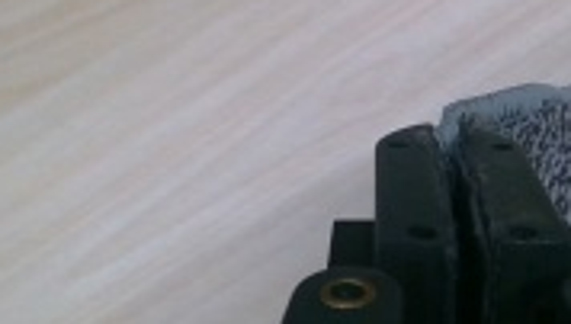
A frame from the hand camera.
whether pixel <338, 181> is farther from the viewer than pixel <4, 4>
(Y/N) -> N.
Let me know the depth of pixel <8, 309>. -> 216mm.
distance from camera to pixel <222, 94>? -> 222mm.
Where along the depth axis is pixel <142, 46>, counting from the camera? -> 234mm.
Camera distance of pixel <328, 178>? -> 206mm.
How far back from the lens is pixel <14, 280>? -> 219mm.
